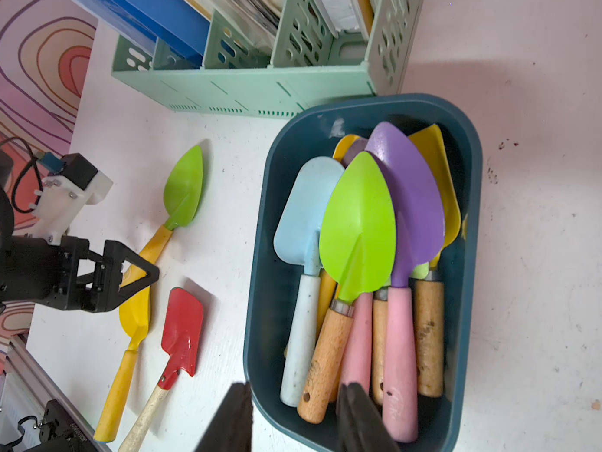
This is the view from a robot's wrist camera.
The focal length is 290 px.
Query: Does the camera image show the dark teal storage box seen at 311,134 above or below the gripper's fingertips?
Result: Above
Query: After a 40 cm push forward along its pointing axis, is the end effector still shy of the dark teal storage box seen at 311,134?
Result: No
